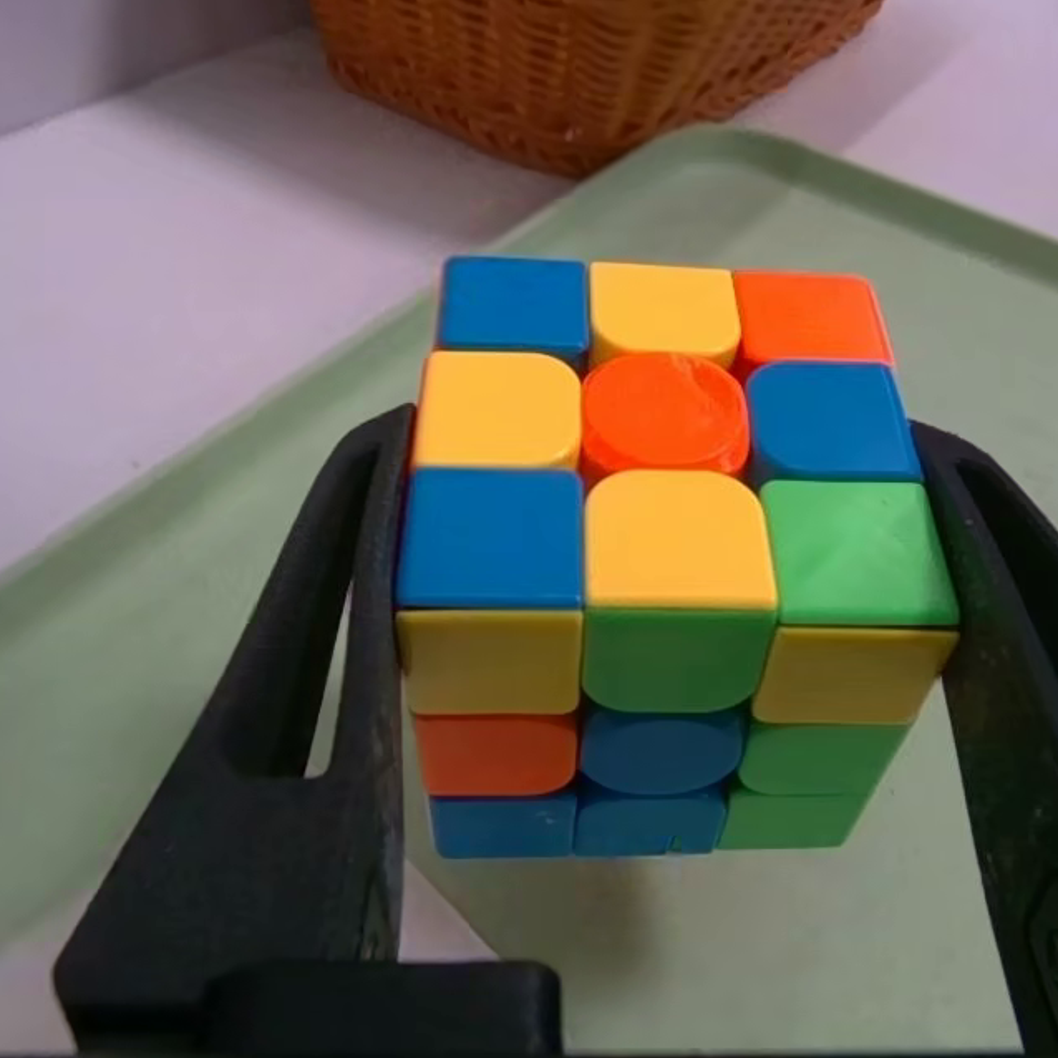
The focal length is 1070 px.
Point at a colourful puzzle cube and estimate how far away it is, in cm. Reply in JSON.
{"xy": [682, 604], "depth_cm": 11.0}
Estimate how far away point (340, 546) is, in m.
0.111
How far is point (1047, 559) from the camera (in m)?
0.110
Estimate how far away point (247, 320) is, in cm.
27.9
